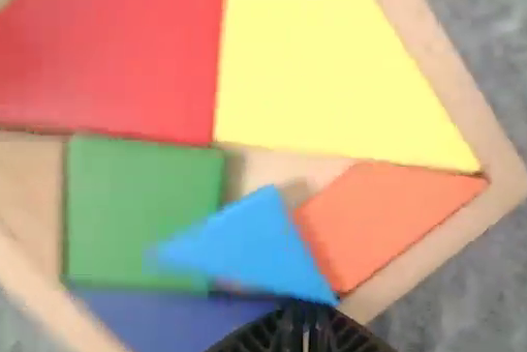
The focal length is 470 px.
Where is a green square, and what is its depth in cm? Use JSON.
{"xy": [143, 205], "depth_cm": 12.1}
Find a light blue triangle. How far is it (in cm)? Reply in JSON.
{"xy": [252, 246], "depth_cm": 12.4}
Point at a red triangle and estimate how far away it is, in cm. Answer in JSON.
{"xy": [107, 55], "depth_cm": 11.2}
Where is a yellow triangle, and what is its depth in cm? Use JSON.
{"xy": [323, 77], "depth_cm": 12.0}
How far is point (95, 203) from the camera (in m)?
0.12
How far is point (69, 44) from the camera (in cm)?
11.0
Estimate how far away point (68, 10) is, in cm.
10.9
